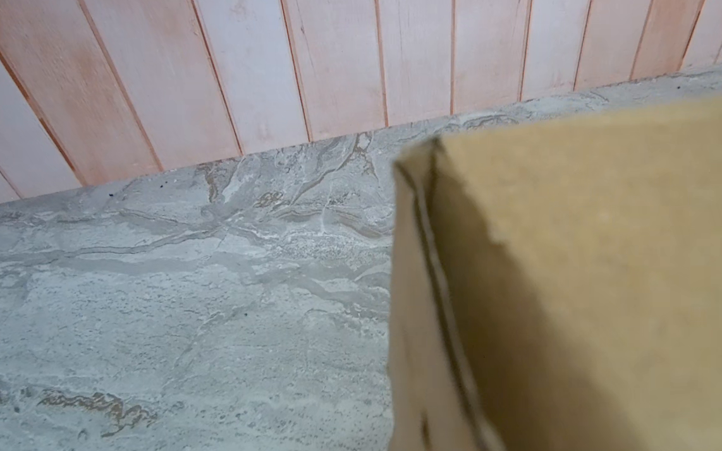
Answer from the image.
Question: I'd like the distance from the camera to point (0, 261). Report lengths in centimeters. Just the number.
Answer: 35.0

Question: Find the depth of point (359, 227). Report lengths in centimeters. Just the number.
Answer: 33.2

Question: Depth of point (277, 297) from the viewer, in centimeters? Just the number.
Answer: 29.1

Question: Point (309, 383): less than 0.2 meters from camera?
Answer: no

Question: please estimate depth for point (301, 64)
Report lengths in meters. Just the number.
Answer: 0.396

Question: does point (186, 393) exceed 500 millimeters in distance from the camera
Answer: no

